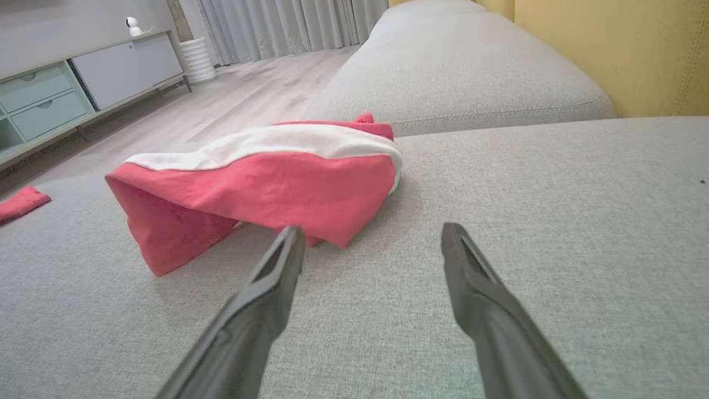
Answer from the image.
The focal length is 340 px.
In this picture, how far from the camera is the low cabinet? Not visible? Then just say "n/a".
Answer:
72.5 inches.
